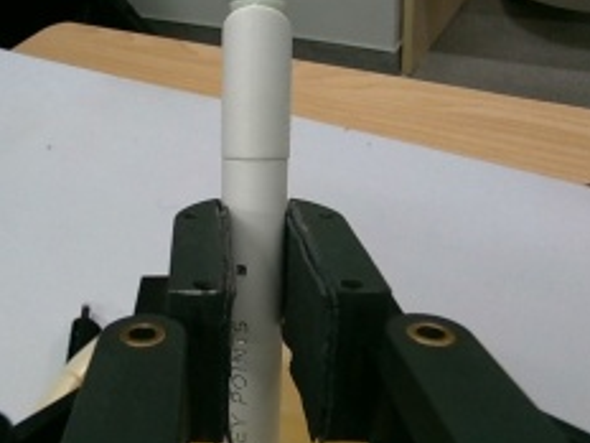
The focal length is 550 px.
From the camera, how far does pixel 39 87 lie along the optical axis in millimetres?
430

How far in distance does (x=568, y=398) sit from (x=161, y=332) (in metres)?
0.195

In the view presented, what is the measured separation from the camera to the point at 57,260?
0.288m

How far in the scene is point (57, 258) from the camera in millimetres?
289

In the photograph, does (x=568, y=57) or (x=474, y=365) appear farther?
(x=568, y=57)

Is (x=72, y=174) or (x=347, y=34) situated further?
(x=347, y=34)

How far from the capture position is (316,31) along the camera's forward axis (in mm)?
1527

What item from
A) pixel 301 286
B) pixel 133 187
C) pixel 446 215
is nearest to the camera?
pixel 301 286

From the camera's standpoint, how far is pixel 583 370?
0.739 ft

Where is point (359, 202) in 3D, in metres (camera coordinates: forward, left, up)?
(0.300, -0.033, 0.010)

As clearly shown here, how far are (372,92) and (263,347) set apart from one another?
33.5 cm

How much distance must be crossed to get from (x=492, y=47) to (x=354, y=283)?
1.650 metres

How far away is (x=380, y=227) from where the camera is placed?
0.938 ft

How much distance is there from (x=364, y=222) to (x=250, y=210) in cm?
19.7

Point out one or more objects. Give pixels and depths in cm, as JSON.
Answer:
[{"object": "white marker pen", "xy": [255, 146], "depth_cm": 9.6}]

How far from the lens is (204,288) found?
7.4 cm

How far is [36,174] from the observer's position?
0.345 m

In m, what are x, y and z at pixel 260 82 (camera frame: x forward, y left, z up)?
(0.095, 0.006, 0.024)
